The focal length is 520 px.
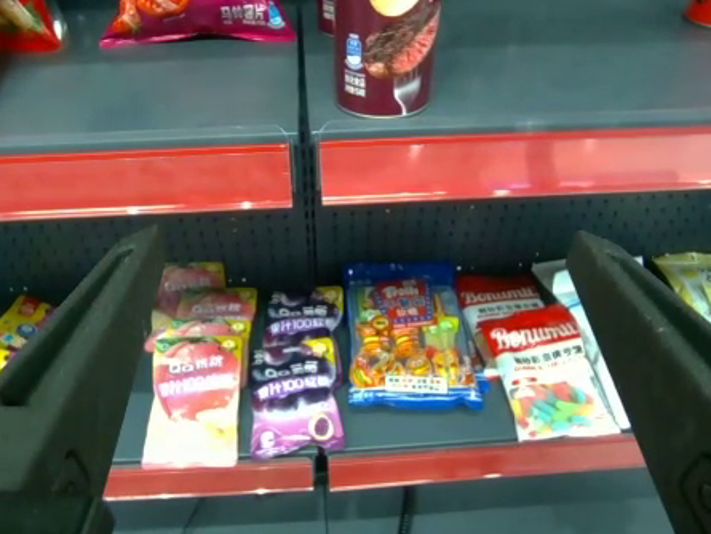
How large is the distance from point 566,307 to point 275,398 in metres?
0.412

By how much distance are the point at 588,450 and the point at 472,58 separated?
48.3 centimetres

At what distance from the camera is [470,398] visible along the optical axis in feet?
2.074

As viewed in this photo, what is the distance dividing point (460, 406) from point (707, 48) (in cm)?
43.9

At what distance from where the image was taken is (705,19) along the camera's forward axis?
1.576ft

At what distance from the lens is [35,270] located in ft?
2.438

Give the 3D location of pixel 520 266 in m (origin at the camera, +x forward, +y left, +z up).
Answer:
(0.843, -0.266, 0.000)

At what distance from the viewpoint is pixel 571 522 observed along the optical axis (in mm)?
960

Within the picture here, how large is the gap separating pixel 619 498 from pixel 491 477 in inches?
20.57

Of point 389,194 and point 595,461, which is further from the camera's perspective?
point 595,461

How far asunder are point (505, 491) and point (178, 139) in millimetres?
932

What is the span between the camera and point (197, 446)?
0.593m

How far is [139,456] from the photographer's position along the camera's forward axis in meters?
0.591

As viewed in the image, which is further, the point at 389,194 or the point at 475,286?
the point at 475,286

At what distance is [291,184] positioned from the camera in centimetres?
32.8

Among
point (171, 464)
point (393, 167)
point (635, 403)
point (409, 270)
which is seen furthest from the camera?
point (409, 270)

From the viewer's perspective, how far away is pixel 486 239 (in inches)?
31.31

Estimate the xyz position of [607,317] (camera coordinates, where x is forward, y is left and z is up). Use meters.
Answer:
(0.111, -0.054, -0.011)

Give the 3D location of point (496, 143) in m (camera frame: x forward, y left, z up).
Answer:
(0.321, -0.087, 0.075)

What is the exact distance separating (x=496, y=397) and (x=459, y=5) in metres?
0.455

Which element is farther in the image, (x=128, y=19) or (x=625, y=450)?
(x=625, y=450)

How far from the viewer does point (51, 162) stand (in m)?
0.310

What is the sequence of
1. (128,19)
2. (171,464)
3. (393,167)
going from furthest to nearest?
(171,464), (128,19), (393,167)
